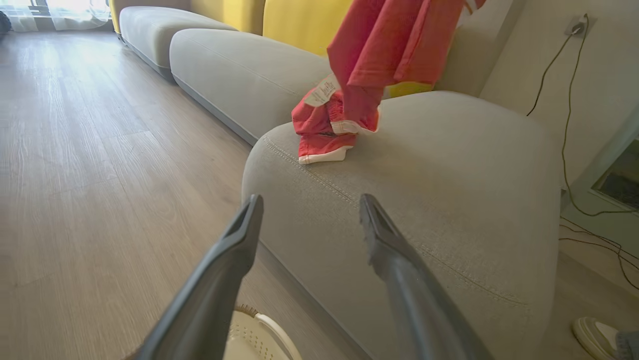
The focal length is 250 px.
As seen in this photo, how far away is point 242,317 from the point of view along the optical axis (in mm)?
397

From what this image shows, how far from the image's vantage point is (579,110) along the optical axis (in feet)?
3.220

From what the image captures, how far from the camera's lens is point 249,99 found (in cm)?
90.2

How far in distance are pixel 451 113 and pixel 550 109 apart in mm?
735

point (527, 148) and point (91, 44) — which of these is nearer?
point (527, 148)

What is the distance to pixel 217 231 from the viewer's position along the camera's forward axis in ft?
2.270

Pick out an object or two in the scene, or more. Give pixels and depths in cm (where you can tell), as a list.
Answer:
- shoe (591, 334)
- label (322, 90): 38.7 cm

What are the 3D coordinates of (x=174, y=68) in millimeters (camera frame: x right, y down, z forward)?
(-813, -594, 1373)

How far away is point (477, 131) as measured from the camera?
0.621 meters

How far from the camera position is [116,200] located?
72.3 centimetres

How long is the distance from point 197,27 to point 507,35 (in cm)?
167.5

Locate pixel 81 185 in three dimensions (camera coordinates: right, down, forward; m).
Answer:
(-0.746, 0.041, 0.745)

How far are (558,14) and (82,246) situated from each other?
1.831 metres

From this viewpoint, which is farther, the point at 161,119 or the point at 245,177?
the point at 161,119

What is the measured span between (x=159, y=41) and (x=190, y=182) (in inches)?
43.76

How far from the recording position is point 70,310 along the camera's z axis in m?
0.468

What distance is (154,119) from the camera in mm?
1170

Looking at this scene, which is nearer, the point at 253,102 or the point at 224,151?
the point at 253,102
